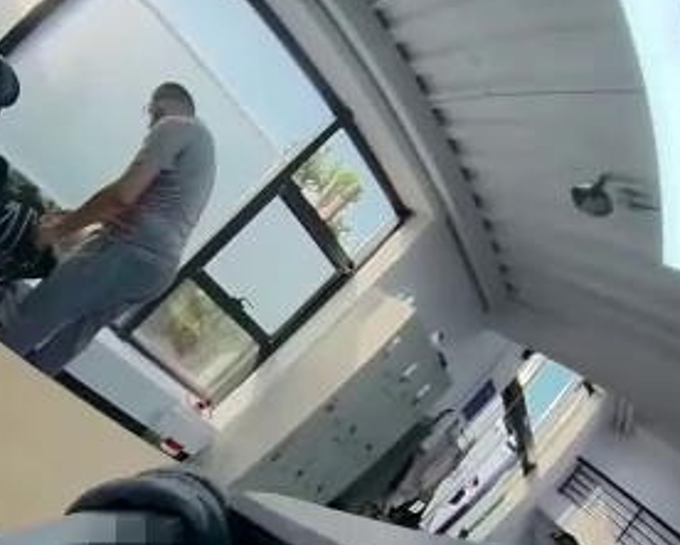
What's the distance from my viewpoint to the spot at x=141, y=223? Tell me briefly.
About 1.12 metres from the camera.
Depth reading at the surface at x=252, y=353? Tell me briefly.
Approximately 2.66 metres.
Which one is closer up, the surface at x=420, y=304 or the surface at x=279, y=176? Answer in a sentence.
That's the surface at x=279, y=176.
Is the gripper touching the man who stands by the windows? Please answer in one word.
No
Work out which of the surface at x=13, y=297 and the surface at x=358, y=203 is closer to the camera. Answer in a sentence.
That's the surface at x=13, y=297.
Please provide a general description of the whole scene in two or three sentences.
The view is strongly tilted and shows a room with large dark-framed windows and a pale, ridged ceiling. A man in a grey T-shirt and grey trousers stands at the left, reaching towards something dark at the edge of the view. Pale drawers stand beneath the windows, with cluttered surfaces and a dark railing further back.
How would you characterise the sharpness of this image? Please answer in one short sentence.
The image is rather soft and blurry, with little fine detail.
